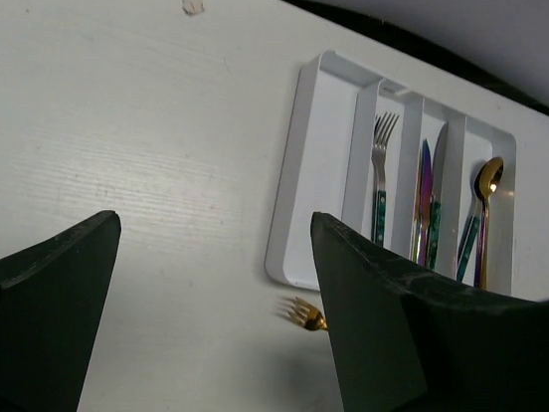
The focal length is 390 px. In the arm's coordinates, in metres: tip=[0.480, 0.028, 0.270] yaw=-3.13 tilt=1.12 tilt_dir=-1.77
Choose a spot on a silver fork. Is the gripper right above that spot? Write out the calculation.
Silver fork: at (386, 122)
Where the gripper would land: (121, 240)
Offset right in the image ≈ 0.329 m
Offset up in the image ≈ 0.157 m
Image right, in the arm's axes = (cos(yaw), sin(yaw)) = (cos(-3.13), sin(-3.13)) = (-1.000, -0.012)
Image up, in the arm's axes = (-sin(yaw), cos(yaw)) = (0.012, -1.000)
Move = offset right · image right + offset up · image up = 0.329 · (-1.000, -0.012) + 0.157 · (0.012, -1.000) = (-0.327, -0.161) m
Goal = tip + move = (0.480, 0.028) + (-0.327, -0.161) = (0.153, -0.133) m
Distance to move = √((-0.327)² + (-0.161)²) = 0.364 m
Lined up (within 0.02 m)? 0.364 ≥ 0.02, so no
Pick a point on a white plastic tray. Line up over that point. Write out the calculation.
White plastic tray: at (326, 172)
Where the gripper would land: (121, 240)
Offset right in the image ≈ 0.236 m
Offset up in the image ≈ 0.084 m
Image right, in the arm's axes = (cos(yaw), sin(yaw)) = (cos(-3.13), sin(-3.13)) = (-1.000, -0.012)
Image up, in the arm's axes = (-sin(yaw), cos(yaw)) = (0.012, -1.000)
Move = offset right · image right + offset up · image up = 0.236 · (-1.000, -0.012) + 0.084 · (0.012, -1.000) = (-0.235, -0.087) m
Goal = tip + move = (0.480, 0.028) + (-0.235, -0.087) = (0.245, -0.059) m
Distance to move = √((-0.235)² + (-0.087)²) = 0.251 m
Lined up already (within 0.02 m)? 0.251 ≥ 0.02, so no
